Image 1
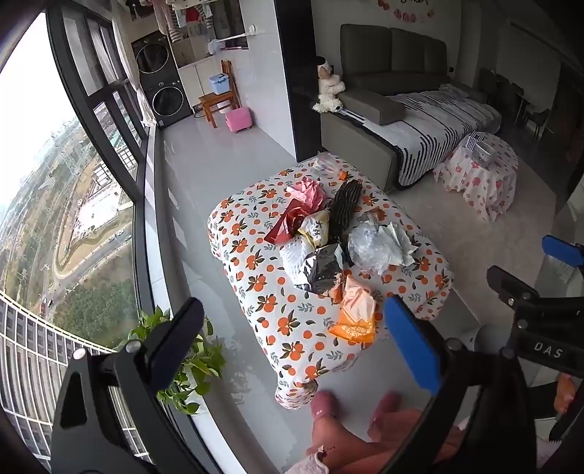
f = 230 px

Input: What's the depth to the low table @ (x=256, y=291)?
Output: 0.58 metres
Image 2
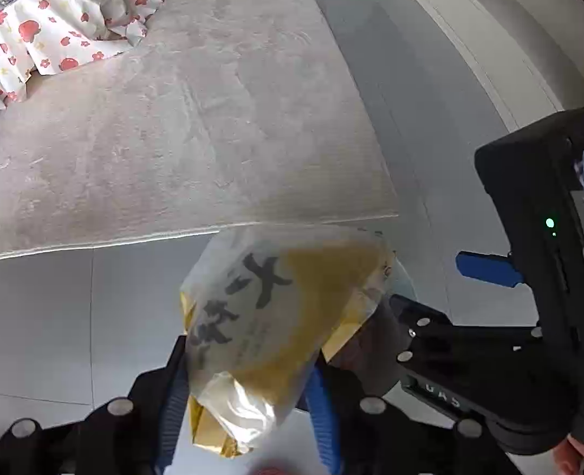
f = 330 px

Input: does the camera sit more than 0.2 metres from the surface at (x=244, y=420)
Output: Nope
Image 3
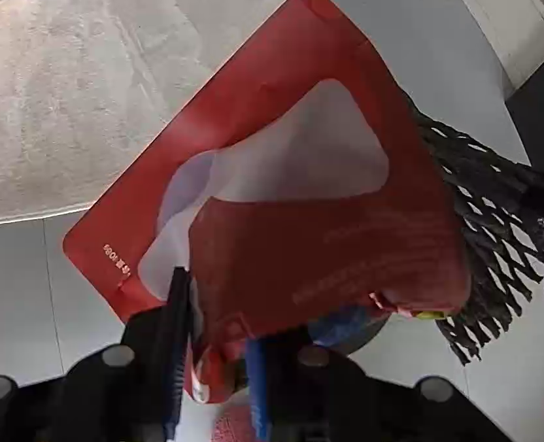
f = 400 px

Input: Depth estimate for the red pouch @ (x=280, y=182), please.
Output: 0.12 metres
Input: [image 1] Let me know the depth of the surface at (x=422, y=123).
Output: 1.37 metres
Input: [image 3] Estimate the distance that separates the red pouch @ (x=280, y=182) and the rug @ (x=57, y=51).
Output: 0.99 metres
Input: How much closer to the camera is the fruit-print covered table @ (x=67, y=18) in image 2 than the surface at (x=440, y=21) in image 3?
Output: 0.27 metres
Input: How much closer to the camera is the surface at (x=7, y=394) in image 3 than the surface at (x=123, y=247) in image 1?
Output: 1.19 metres
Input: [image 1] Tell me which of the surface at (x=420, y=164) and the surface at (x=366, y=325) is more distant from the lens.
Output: The surface at (x=420, y=164)
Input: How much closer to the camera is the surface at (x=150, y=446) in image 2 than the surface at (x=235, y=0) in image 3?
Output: 0.85 metres
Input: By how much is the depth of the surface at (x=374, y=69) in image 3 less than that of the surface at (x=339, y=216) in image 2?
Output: 0.58 metres
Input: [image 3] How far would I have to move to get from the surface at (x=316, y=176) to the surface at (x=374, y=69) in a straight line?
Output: 0.06 metres
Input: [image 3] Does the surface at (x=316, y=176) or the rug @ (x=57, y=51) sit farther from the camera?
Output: The rug @ (x=57, y=51)
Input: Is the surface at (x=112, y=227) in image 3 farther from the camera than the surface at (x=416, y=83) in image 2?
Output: Nope
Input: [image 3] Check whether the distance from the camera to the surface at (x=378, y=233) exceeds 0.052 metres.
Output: Yep
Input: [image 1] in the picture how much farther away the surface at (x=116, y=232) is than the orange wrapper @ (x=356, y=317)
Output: 0.81 metres
